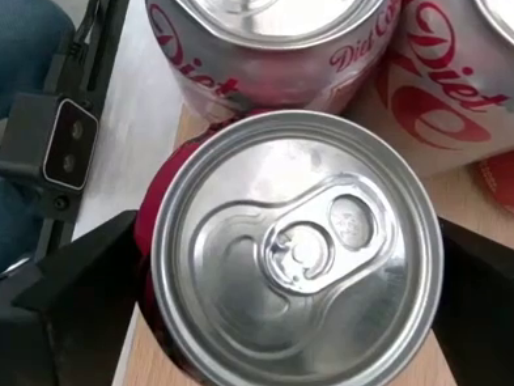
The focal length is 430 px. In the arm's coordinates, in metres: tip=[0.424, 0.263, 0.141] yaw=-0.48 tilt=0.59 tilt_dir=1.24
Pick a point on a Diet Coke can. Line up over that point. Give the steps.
Diet Coke can: at (288, 238)
Spot straight below the gripper: (279, 239)
Offset right in the image ≈ 0.001 m
Offset up in the image ≈ -0.003 m
Image right, in the arm's axes = (cos(yaw), sin(yaw)) = (cos(-0.48), sin(-0.48)) = (0.887, -0.462)
Image up, in the arm's axes = (-sin(yaw), cos(yaw)) = (0.462, 0.887)
Move = offset right × image right + offset up × image up = 0.001 × (0.887, -0.462) + (-0.003) × (0.462, 0.887) = (0.000, -0.003) m
Target = tip + move = (0.424, 0.263) + (0.000, -0.003) = (0.424, 0.260) m
Length of the move = √(0.000² + (-0.003)²) = 0.003 m
Already lined up (within 0.02 m)? 0.003 < 0.02, so yes
